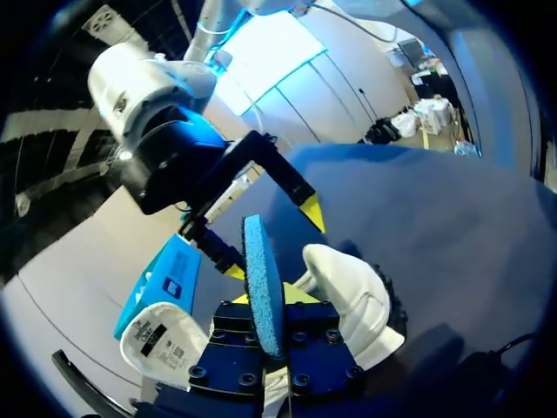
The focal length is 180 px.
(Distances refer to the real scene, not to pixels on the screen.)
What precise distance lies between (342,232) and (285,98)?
6.601 ft

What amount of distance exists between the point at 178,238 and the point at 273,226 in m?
0.403

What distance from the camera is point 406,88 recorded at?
1645 millimetres

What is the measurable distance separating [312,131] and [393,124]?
1001 mm

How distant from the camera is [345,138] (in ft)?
6.714

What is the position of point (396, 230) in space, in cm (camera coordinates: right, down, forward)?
(15.7, 2.3, 20.5)

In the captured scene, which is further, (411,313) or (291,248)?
(291,248)

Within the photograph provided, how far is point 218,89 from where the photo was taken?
4.710ft

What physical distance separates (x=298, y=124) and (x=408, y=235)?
2053mm

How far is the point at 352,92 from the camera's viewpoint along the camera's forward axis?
1.787 metres

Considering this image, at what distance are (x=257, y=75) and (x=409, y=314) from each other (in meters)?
1.746

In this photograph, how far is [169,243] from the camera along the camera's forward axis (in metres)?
0.542

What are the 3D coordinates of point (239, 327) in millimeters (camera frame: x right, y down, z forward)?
(-16, 50, 68)

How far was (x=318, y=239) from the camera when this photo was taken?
304 millimetres

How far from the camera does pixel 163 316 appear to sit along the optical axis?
0.123 m

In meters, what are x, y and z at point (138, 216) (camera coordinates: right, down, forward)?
(-1.944, 0.046, 2.057)

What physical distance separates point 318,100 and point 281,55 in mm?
851

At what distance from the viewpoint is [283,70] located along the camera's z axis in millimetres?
1193

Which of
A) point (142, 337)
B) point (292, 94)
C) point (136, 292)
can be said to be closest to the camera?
point (142, 337)

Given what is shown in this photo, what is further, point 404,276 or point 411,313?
point 404,276

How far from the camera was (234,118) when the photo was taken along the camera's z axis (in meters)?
1.849

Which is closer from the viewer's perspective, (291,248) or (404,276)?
(404,276)

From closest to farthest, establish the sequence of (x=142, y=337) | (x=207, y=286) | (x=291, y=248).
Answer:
(x=142, y=337), (x=291, y=248), (x=207, y=286)
